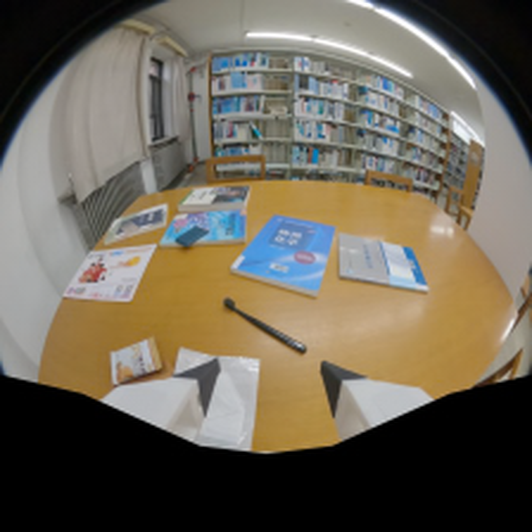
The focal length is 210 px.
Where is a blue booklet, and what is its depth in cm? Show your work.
Position in the image: (286, 252)
Endpoints: (253, 241), (326, 262)
Span in pixels = sqrt((326 - 253)^2 + (262 - 241)^2) = 76 px
Actual span ≈ 19.5 cm
Depth = focal length * actual span / span in pixels = 210 * 19.5 / 76 = 53.9 cm
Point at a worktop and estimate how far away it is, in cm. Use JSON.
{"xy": [393, 333], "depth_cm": 34.2}
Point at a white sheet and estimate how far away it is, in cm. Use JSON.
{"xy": [233, 397], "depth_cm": 26.0}
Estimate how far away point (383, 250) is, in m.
0.536
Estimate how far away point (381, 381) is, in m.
0.273
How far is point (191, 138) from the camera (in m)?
3.623
